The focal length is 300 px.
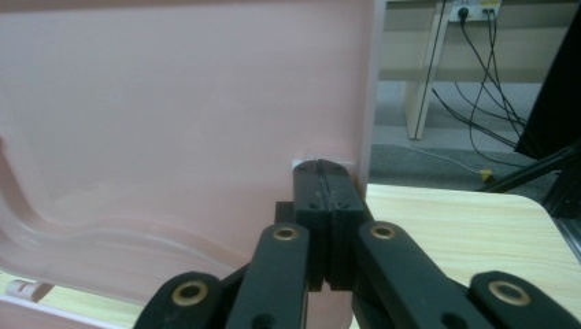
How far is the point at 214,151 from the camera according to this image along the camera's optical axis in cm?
16.4

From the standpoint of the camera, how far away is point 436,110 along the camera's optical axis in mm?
1787

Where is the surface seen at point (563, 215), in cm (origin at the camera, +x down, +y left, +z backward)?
(18.6, -99.0, -107.0)

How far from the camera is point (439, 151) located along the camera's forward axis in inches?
57.46

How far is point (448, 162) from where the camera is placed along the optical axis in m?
1.384

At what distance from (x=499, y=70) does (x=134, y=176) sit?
1501 millimetres

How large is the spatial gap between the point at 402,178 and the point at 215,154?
1282mm

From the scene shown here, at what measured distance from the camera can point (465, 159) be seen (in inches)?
54.70

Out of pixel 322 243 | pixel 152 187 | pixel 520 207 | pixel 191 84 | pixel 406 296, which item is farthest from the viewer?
pixel 520 207

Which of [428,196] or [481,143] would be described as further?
[481,143]

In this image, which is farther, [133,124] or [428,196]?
[428,196]

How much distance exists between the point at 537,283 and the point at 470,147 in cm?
136.8

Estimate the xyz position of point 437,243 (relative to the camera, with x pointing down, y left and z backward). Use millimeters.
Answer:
(85, -159, -320)

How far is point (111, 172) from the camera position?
0.614 feet

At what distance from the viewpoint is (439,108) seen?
5.883ft

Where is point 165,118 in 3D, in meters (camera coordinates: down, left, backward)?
(-0.026, 0.069, -0.165)

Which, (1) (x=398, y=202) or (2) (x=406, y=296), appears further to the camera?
(1) (x=398, y=202)

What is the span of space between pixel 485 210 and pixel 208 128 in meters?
0.343

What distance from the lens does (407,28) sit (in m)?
1.309

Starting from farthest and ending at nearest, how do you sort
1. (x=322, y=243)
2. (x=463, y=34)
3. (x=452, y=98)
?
(x=452, y=98) → (x=463, y=34) → (x=322, y=243)

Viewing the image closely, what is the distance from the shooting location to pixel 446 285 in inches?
2.09

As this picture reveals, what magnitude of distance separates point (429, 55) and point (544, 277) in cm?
127.4

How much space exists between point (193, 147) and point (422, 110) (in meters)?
1.527
